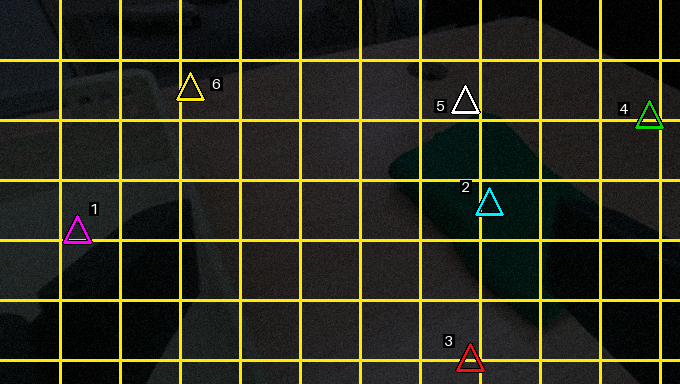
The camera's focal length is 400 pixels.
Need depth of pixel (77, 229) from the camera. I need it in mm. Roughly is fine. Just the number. 297
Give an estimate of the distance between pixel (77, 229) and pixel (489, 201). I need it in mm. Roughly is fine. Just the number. 309
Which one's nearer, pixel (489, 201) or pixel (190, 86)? pixel (489, 201)
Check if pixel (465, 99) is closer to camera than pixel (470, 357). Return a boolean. false
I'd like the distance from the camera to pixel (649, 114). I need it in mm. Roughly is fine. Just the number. 443
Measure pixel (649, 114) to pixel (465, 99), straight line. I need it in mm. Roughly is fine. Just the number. 198
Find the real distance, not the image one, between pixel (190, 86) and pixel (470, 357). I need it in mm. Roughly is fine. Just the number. 385
